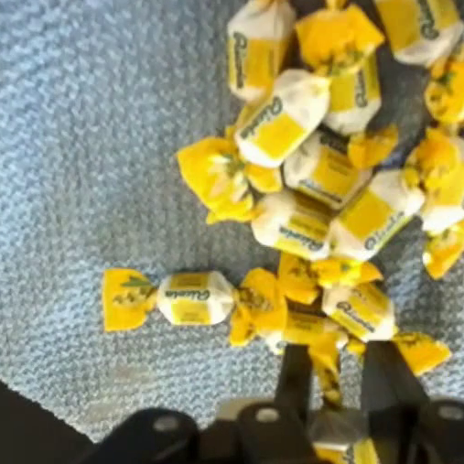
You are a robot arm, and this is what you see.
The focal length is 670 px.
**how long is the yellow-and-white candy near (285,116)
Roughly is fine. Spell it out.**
three centimetres

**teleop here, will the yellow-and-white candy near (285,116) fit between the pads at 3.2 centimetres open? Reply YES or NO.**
YES

